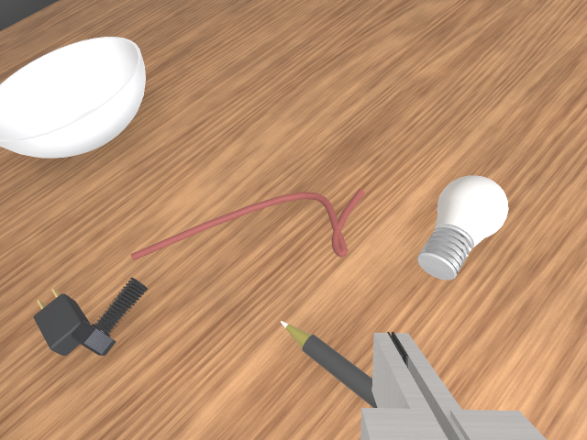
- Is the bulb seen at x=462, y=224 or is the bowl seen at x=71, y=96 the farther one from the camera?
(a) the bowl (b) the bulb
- (a)
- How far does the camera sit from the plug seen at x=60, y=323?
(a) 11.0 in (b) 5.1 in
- (a)
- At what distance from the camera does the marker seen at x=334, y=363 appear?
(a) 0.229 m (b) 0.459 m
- (a)
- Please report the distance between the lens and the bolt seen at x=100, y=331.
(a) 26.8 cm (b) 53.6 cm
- (a)
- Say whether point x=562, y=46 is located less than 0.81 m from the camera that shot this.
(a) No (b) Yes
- (b)
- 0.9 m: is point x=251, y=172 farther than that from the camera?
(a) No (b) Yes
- (a)
